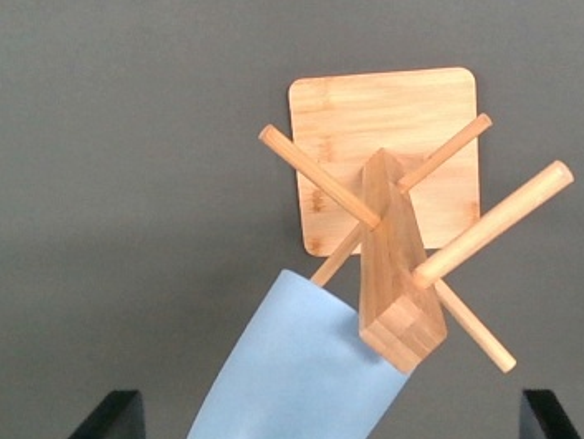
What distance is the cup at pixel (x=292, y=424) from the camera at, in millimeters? It's roughly 269 mm from the lens.
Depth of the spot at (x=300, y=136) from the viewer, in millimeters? Maybe 566 mm.
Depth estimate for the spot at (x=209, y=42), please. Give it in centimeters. 56.5 cm.
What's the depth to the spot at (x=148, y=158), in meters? Roughly 0.599 m from the viewpoint.
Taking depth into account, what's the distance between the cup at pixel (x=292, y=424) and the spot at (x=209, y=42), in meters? Approximately 0.388 m.
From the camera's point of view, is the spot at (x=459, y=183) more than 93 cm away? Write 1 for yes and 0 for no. 0
